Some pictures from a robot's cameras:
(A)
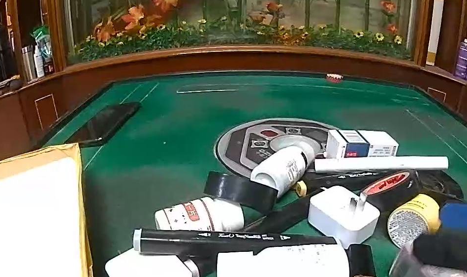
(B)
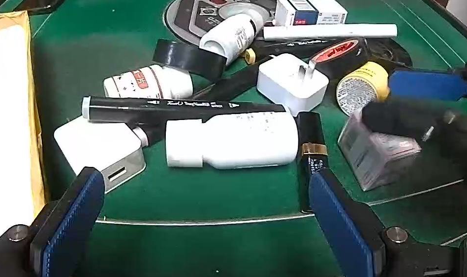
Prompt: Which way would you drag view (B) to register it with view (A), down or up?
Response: down

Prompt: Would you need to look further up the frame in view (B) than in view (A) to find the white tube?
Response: yes

